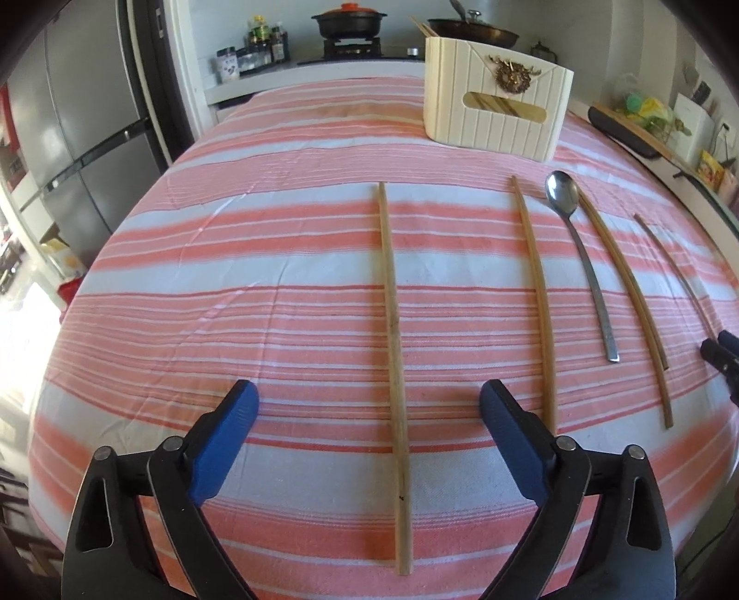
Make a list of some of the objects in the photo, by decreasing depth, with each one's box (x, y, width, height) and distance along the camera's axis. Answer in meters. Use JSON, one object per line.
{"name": "cream utensil holder box", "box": [424, 37, 149, 125], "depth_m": 0.227}
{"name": "metal spoon", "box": [545, 171, 75, 191], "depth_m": 0.188}
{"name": "wooden chopstick", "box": [511, 175, 46, 260], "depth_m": 0.103}
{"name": "wooden chopstick", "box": [379, 182, 34, 394], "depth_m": 0.085}

